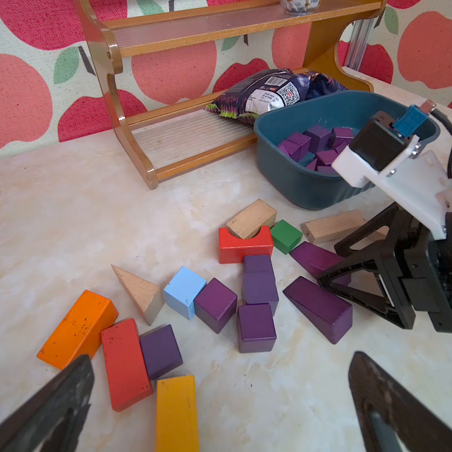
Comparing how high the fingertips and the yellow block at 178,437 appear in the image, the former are higher.
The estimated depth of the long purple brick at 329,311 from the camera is 0.231 m.
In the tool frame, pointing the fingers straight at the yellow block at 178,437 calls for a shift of 0.027 m to the left and 0.118 m down.
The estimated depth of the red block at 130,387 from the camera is 0.198 m.
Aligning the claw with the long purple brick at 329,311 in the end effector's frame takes 0.102 m to the right and 0.086 m down.
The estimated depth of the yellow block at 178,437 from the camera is 0.177 m.
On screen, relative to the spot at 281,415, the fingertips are higher.
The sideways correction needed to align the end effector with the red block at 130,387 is 0.068 m to the left.
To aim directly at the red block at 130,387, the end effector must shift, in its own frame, down.
